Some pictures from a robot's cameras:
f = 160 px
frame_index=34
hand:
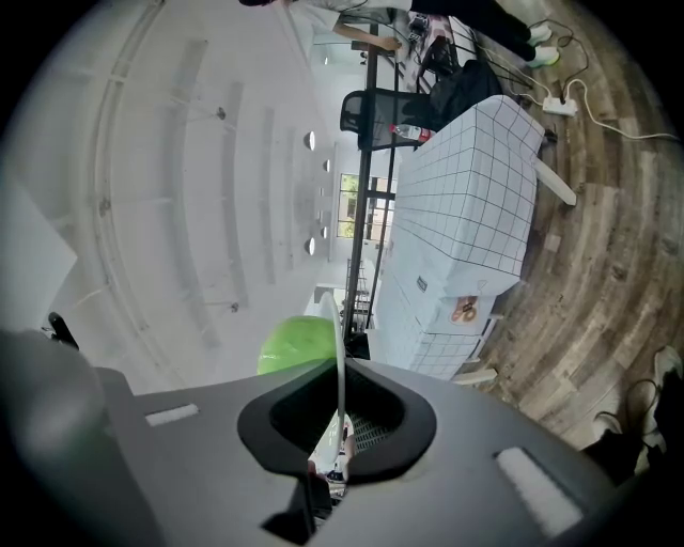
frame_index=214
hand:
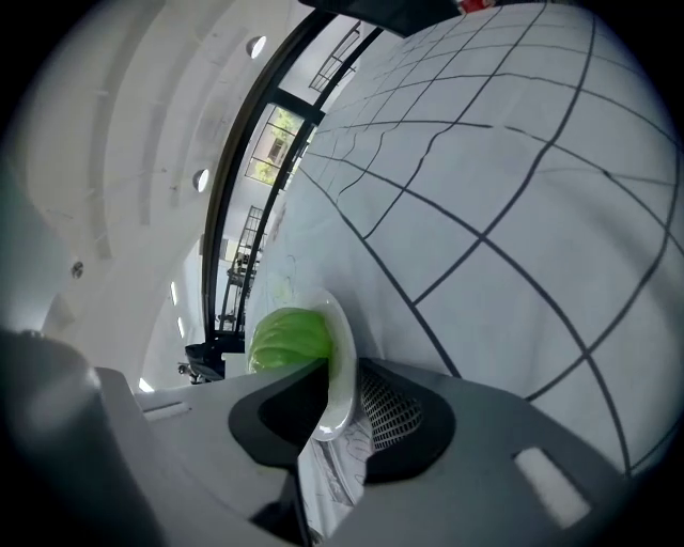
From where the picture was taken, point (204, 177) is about 233.9 cm away.
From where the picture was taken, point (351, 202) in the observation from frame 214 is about 16.1 cm away.
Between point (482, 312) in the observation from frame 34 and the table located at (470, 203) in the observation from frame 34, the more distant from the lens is point (482, 312) in the observation from frame 34.
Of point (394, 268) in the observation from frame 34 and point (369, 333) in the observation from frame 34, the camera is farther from point (369, 333) in the observation from frame 34.
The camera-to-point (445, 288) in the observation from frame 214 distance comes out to 7.3 cm.
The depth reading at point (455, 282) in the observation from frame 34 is 43.6 cm.
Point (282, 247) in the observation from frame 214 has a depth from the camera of 35.9 cm.
